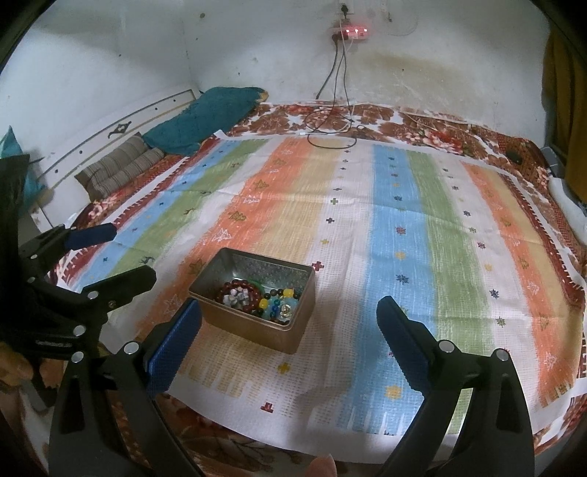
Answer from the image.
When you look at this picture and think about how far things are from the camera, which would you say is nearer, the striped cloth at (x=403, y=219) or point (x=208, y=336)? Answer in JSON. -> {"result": "point (x=208, y=336)"}
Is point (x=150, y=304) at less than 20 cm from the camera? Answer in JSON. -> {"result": false}
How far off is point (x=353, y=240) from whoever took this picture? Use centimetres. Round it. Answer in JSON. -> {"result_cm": 39}
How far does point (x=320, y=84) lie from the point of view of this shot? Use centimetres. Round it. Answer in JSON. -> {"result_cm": 93}
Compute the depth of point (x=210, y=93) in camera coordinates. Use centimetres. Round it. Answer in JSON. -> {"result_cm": 101}
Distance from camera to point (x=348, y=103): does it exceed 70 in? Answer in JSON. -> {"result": false}
